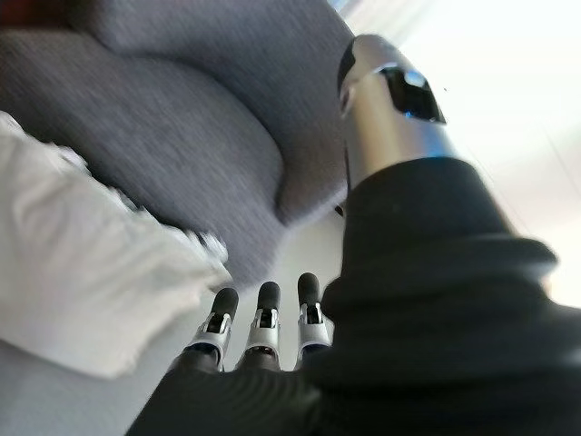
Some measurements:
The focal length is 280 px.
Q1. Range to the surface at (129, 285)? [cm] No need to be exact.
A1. 46 cm

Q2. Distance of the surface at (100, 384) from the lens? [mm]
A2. 616 mm

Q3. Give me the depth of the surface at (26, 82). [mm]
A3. 452 mm

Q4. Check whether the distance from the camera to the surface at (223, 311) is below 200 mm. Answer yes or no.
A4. yes

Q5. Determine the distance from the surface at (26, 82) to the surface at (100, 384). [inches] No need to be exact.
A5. 24 in

